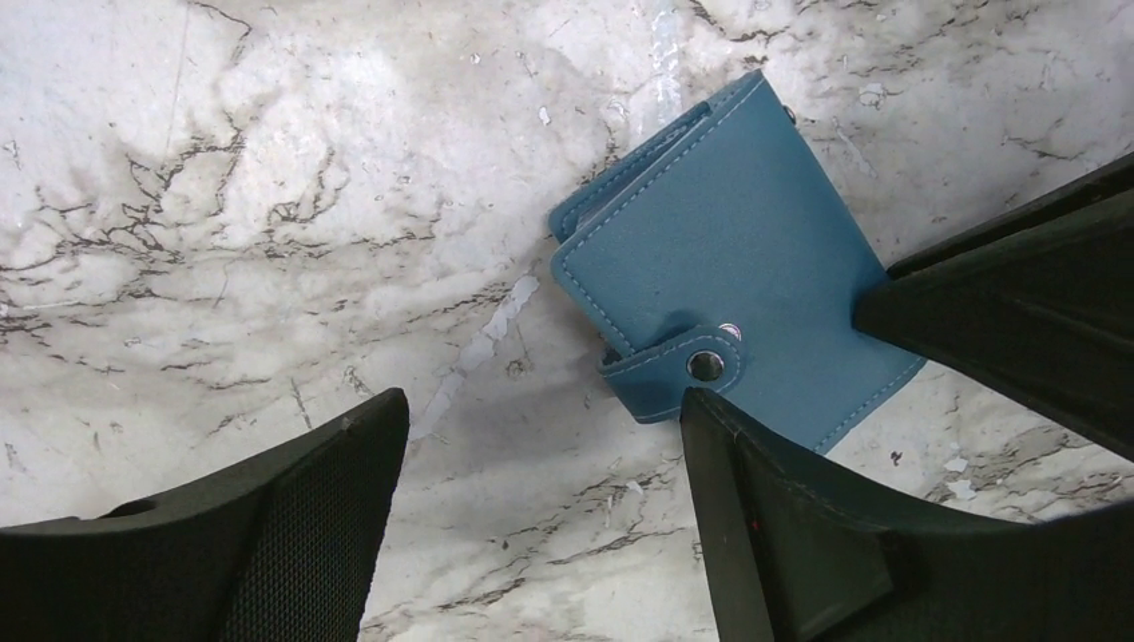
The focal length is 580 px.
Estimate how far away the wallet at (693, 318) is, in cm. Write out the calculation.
Real span: about 8.3 cm
Opposite edges: (602, 374), (853, 222)
Apparent span = sqrt((853 - 602)^2 + (374 - 222)^2) = 293 px
Distance = focal length * real span / apparent span = 580 * 8.3 / 293 = 16.4 cm
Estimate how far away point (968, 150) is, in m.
0.18
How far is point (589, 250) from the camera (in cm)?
15.0
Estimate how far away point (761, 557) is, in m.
0.09
